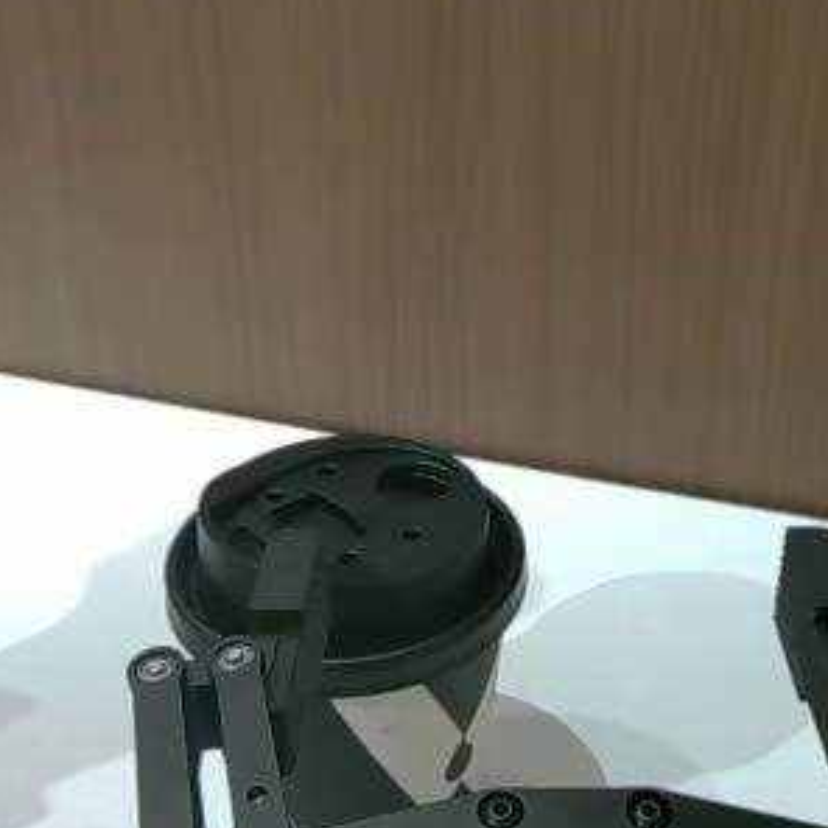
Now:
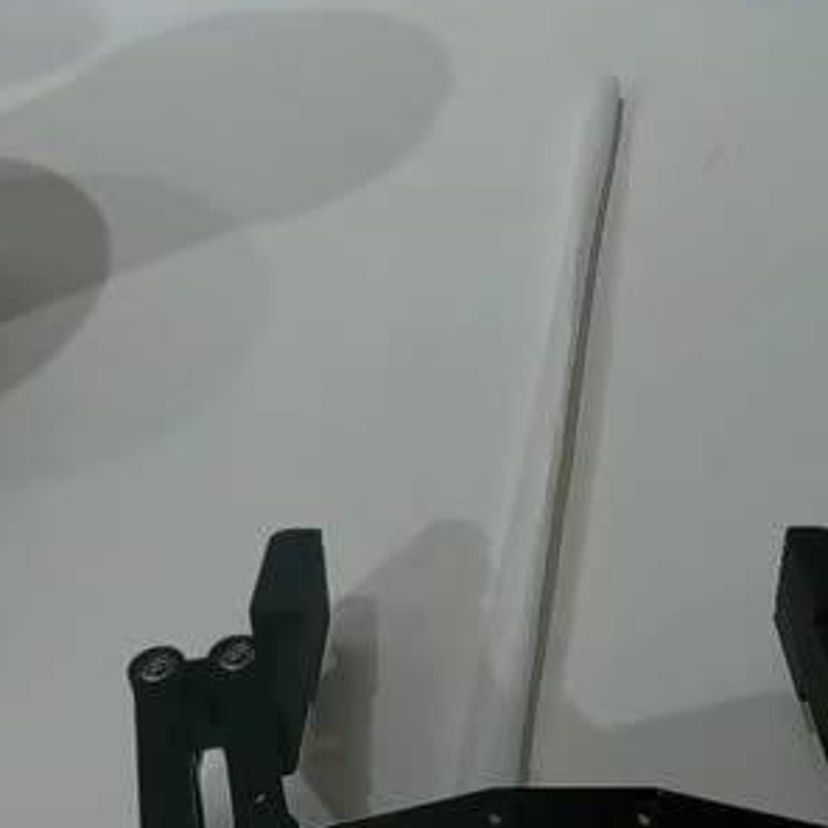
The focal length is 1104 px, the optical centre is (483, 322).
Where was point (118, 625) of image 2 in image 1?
out of view
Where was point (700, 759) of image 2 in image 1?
out of view
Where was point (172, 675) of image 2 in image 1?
on the gripper
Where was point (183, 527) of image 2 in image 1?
out of view
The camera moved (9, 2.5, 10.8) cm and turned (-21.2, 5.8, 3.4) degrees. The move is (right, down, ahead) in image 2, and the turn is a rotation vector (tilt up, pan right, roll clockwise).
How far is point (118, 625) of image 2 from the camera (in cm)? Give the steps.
Same point in image 1: out of view, so can't triangulate
Depth by eye ~ 18.3 cm
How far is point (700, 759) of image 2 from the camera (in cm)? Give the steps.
Same point in image 1: out of view, so can't triangulate
Depth by eye ~ 16.7 cm
